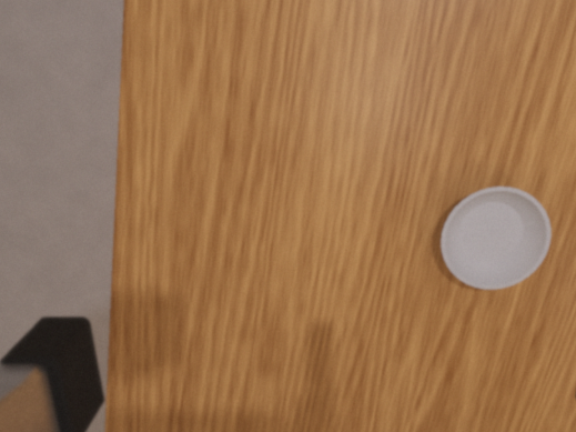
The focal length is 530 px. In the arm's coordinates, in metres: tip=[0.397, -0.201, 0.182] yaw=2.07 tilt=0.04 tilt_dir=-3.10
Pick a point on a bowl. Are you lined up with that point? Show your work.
Bowl: pixel (495, 238)
Going straight down, the gripper lands at: (334, 136)
Error right in the image: about 0.115 m
Error up in the image: about -0.073 m
Image right, in the arm's axes = (cos(yaw), sin(yaw)) = (cos(2.07), sin(2.07)) = (-0.479, 0.878)
Image up, in the arm's axes = (-sin(yaw), cos(yaw)) = (-0.878, -0.479)
Move = error right * image right + error up * image up = 0.115 * (-0.479, 0.878) + (-0.073) * (-0.878, -0.479) = (0.009, 0.136) m
Target = tip + move = (0.397, -0.201) + (0.009, 0.136) = (0.406, -0.065) m
Length of the move = sqrt(0.009^2 + 0.136^2) = 0.136 m
Lined up (within 0.02 m)? 0.136 >= 0.02, so no
